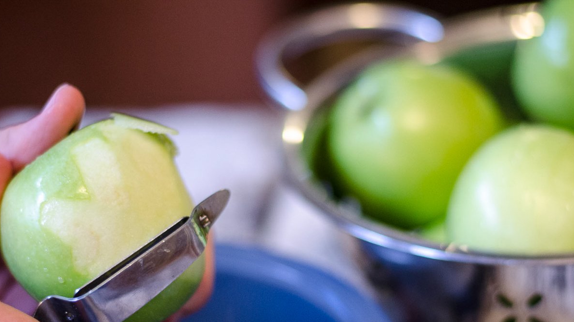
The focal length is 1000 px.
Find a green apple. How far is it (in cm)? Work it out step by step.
Pixel: (96, 212)
Endpoints: (19, 282), (172, 142)
Size in the image = √((172 - 19)² + (282 - 142)²) = 207 px
Real size ≈ 7.6 cm
Distance = focal length × real size / size in the image = 1000 × 7.6 / 207 = 36.7 cm
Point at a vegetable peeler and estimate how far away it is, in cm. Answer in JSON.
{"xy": [134, 276], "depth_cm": 33.8}
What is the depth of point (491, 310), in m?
0.41
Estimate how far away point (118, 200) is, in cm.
36.4
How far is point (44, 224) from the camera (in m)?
0.36
